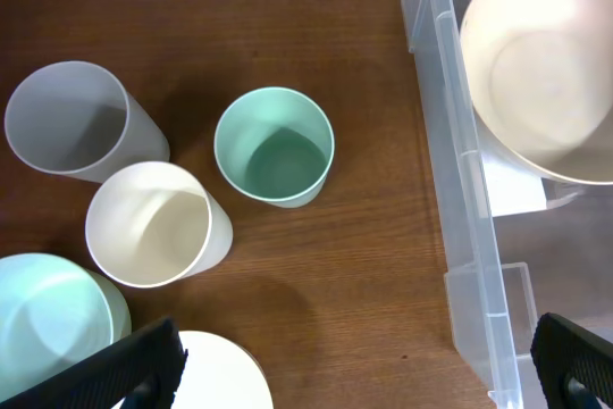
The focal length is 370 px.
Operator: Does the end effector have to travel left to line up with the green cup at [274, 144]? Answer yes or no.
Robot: yes
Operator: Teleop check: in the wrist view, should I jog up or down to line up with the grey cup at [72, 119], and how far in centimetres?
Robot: up: 0.9cm
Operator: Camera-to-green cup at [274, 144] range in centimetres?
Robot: 30.9cm
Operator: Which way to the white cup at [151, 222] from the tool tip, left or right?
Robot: left
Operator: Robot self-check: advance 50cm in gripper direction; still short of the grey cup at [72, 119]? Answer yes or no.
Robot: no
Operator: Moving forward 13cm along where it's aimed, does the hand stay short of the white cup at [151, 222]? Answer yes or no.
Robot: yes
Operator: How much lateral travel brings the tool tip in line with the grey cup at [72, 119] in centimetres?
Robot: left: 21.8cm
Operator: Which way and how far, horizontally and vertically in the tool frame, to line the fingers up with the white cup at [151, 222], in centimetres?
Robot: left: 16.2cm, down: 6.3cm
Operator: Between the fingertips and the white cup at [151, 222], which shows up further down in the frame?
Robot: the fingertips
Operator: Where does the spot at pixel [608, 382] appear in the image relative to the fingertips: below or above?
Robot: below
